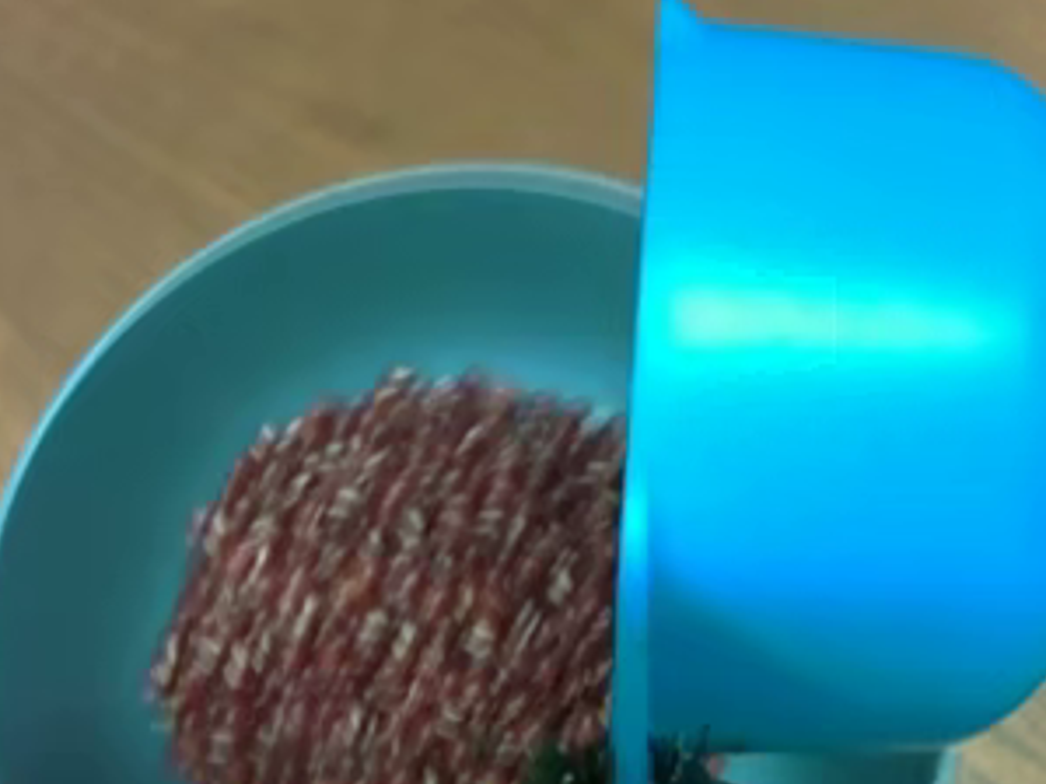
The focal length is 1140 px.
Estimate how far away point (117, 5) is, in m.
0.35
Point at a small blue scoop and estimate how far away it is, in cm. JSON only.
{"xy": [883, 337], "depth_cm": 9.7}
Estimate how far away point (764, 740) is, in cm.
11.3
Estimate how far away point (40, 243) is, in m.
0.32
